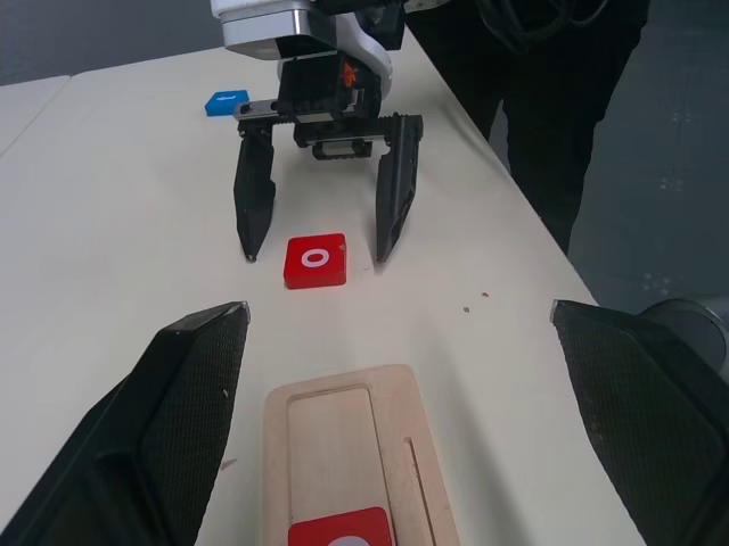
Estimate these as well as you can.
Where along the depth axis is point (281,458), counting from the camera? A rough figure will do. 0.18 m
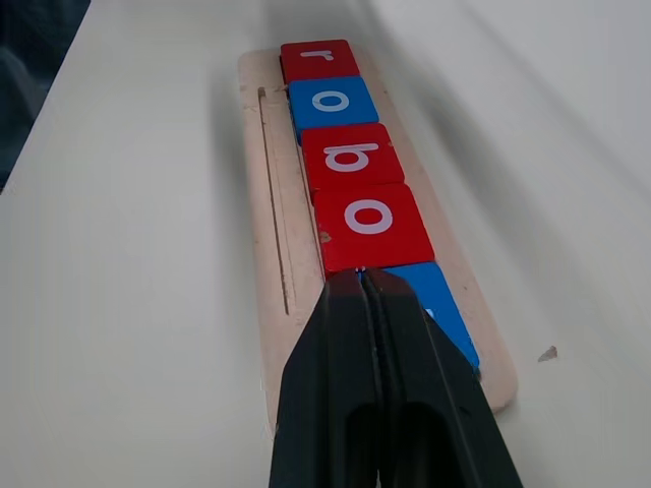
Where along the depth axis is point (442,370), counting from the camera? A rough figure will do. 0.06 m
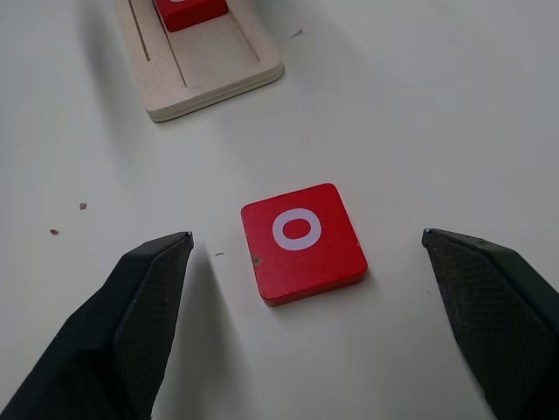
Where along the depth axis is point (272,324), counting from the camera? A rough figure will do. 0.12 m
